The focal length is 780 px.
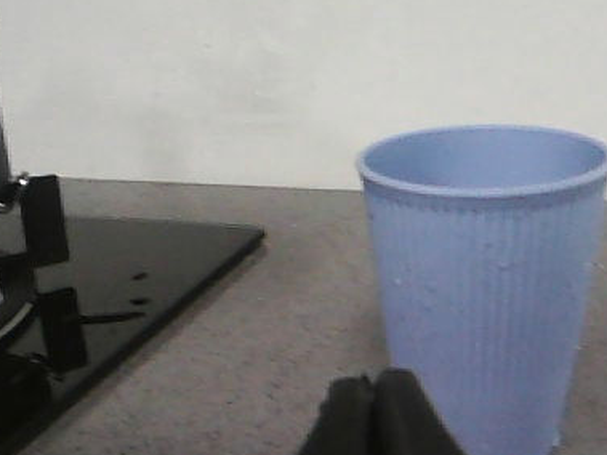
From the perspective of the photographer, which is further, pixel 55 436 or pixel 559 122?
pixel 559 122

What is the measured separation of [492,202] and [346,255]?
253mm

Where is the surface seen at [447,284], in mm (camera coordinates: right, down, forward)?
(42, 17, 225)

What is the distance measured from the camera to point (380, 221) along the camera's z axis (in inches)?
9.34

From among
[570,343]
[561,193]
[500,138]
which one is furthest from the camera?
[500,138]

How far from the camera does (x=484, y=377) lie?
0.771 ft

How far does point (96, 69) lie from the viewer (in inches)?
24.74

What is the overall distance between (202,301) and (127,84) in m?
0.266

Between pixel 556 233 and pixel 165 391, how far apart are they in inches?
7.42

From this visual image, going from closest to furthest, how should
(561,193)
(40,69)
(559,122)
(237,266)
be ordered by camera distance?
(561,193) → (237,266) → (559,122) → (40,69)

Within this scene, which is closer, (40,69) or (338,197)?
(338,197)

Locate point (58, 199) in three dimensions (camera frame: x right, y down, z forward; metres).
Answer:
(-0.127, -0.015, 0.427)

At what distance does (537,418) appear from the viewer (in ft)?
0.818

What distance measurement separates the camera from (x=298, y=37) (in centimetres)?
56.1

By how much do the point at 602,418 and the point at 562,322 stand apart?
0.074 meters

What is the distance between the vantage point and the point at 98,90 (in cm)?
63.3

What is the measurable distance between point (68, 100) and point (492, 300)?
1.650 ft

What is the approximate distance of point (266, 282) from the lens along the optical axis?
436mm

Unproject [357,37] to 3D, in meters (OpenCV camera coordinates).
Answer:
(0.038, -0.133, 0.545)

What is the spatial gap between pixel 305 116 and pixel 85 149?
193mm

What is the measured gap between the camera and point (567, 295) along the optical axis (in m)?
0.229

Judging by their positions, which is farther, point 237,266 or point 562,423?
point 237,266

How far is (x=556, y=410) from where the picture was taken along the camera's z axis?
257mm
